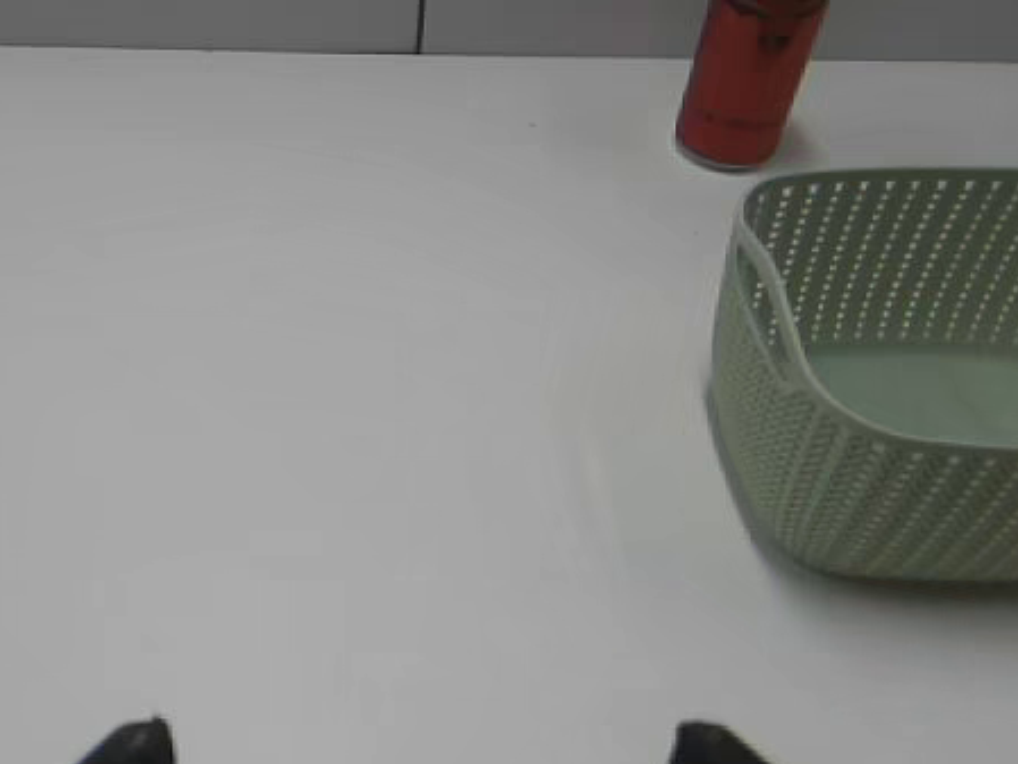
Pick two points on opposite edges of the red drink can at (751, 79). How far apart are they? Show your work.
True span ≈ 5.5 cm
Opposite edges: (691, 64), (797, 91)
Span in pixels = √((797 - 691)² + (91 - 64)²) = 109 px
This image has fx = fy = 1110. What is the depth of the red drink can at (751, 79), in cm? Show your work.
Distance from the camera = focal length · true span / span in pixels = 1110 · 5.5 / 109 = 56.0 cm
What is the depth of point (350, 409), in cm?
48.0
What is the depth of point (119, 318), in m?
0.513
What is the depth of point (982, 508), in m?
0.360
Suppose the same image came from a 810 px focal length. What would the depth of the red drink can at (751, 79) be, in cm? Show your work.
Distance from the camera = focal length · true span / span in pixels = 810 · 5.5 / 109 = 40.9 cm
